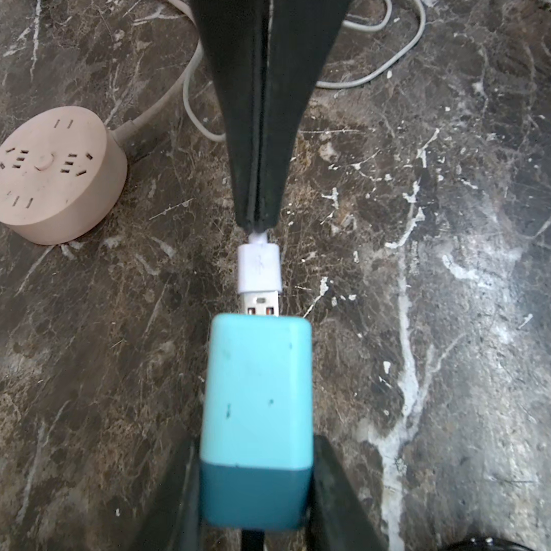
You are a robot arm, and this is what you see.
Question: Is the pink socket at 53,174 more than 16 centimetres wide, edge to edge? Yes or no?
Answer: No

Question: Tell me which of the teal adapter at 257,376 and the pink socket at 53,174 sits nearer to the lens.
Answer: teal adapter

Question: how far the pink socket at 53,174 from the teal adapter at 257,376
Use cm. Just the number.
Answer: 23.2

